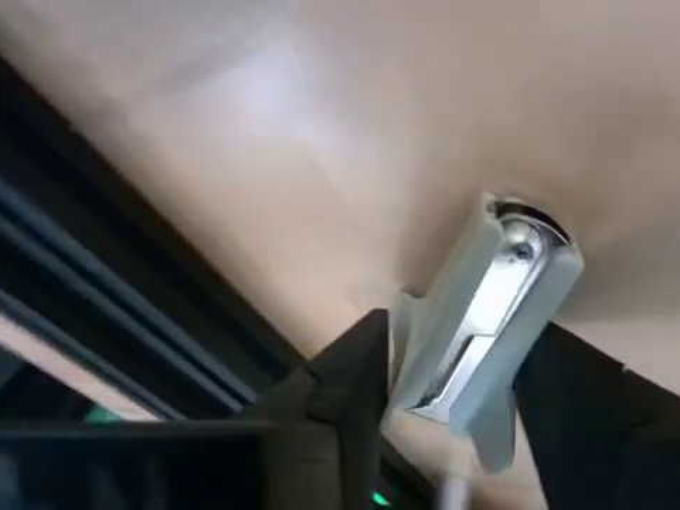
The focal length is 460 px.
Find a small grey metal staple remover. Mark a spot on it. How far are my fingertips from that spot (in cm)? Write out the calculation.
Where the fingertips would meet: at (450, 339), depth ~ 11.0 cm
Small grey metal staple remover: at (482, 333), depth ~ 8.6 cm
Ahead = object depth - fingertip depth = 8.6 - 11.0 = -2.4 cm
Right of the fingertips ~ 0.4 cm
Down from the fingertips ~ -0.5 cm
Total distance = sqrt(ahead**2 + right**2 + down**2) = sqrt((-2.4)**2 + 0.4**2 + (-0.5)**2) = 2.5 cm
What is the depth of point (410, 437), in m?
0.17
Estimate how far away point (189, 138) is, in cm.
8.9
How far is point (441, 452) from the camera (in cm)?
16.9
